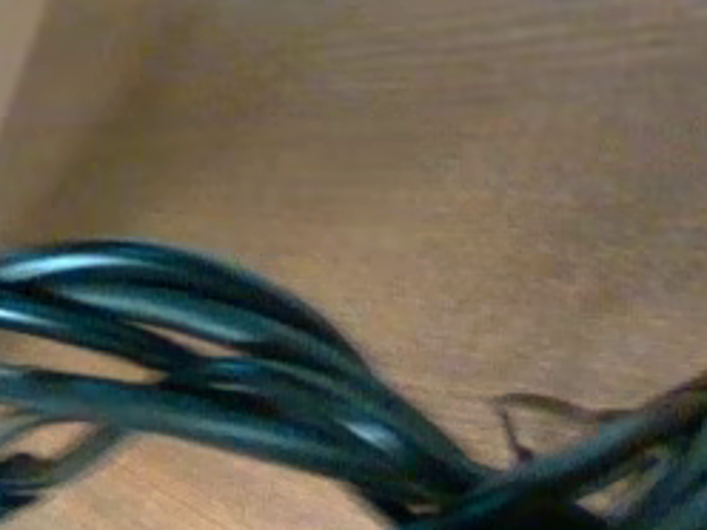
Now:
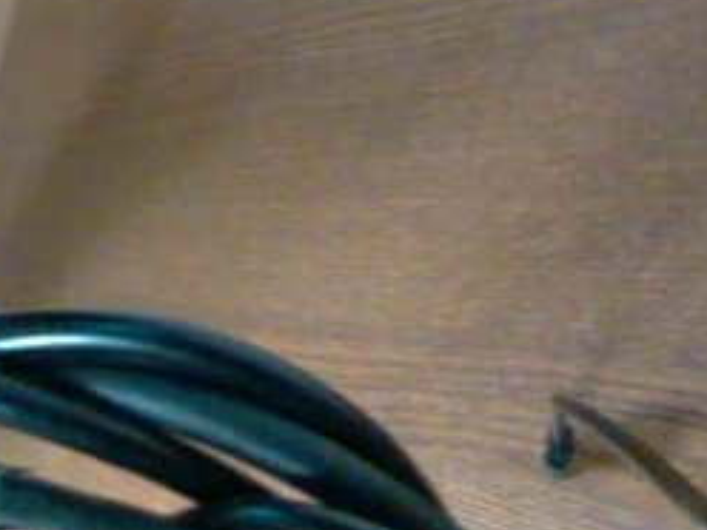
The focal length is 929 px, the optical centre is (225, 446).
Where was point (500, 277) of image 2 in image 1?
[519, 314]
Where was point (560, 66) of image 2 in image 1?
[592, 119]
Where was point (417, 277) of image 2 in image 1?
[437, 307]
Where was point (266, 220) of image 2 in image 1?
[288, 239]
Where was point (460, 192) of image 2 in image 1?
[485, 229]
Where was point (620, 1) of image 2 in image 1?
[654, 63]
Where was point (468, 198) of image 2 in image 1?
[493, 235]
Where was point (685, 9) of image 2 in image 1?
out of view
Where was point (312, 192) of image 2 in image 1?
[336, 216]
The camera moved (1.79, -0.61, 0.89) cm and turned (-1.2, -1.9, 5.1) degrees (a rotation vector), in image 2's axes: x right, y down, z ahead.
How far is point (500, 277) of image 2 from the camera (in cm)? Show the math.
Match in image 1: (519, 314)
Lens distortion: small
Corrected for the turn = (519, 314) rotated by (1.2, 1.9, -5.1) degrees = (540, 265)
Shift in x = 540 - 500 = 40 px
Pixels from centre = 540 - 225 = 315 px
Depth = (focal length × move right - pixels from centre × move ahead) / shift = (929 × 1.79 - 315 × 0.89) / 40 = (1662.91 - 280.35) / 40 = 1382.56 / 40 = 34.6 cm
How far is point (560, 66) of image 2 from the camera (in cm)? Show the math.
Match in image 1: (592, 119)
Lens distortion: small
Corrected for the turn = (592, 119) rotated by (1.2, 1.9, -5.1) degrees = (599, 59)
Shift in x = 599 - 560 = 39 px
Pixels from centre = 599 - 225 = 374 px
Depth = (focal length × move right - pixels from centre × move ahead) / shift = (929 × 1.79 - 374 × 0.89) / 39 = (1662.91 - 332.86) / 39 = 1330.05 / 39 = 34.1 cm
